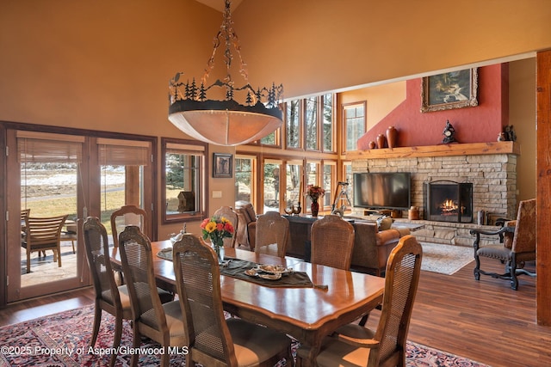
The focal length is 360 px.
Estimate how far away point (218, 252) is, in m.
3.030
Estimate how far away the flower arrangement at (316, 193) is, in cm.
617.2
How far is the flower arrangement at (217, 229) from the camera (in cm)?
293.4
